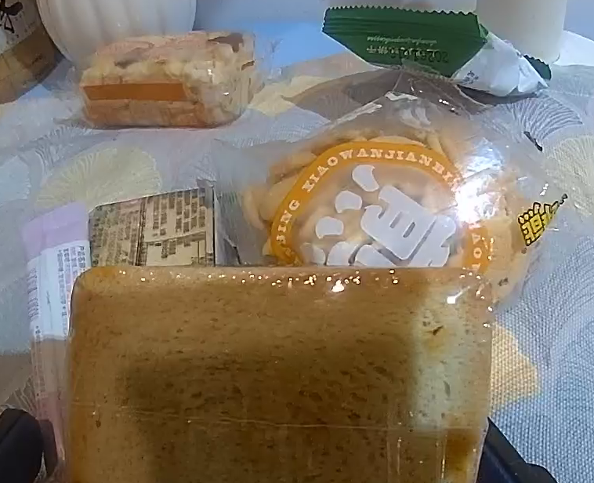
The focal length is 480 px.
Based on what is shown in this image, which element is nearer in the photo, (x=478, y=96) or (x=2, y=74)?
(x=478, y=96)

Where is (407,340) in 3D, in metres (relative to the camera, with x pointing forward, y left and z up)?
(0.071, -0.017, -0.015)

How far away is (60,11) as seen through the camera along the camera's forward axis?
0.21m

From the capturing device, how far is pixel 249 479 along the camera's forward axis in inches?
2.76

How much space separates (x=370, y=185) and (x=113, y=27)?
0.18 meters

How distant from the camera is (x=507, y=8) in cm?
20.4

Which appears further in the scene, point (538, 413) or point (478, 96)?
point (478, 96)

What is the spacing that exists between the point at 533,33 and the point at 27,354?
261mm

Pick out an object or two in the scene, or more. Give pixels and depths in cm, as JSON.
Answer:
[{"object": "layered cake pack", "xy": [172, 78], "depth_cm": 18.4}, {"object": "wrapped bread slab", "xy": [277, 425], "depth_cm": 7.1}, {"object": "pink wrapper", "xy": [63, 254], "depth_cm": 12.4}, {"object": "round cracker bag", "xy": [392, 213], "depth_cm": 10.9}, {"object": "green packet", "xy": [429, 49], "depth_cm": 13.6}]

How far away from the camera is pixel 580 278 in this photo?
129 millimetres

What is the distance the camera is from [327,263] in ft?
0.36

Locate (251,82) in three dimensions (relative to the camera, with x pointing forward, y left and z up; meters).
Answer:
(0.200, 0.019, 0.069)

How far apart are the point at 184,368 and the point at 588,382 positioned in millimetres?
107

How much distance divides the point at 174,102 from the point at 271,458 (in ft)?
0.52

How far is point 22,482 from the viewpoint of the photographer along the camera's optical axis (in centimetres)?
8.2

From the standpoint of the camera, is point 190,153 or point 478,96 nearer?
point 478,96

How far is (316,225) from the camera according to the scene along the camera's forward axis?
0.11 m

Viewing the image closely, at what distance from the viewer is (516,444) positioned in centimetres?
10.3
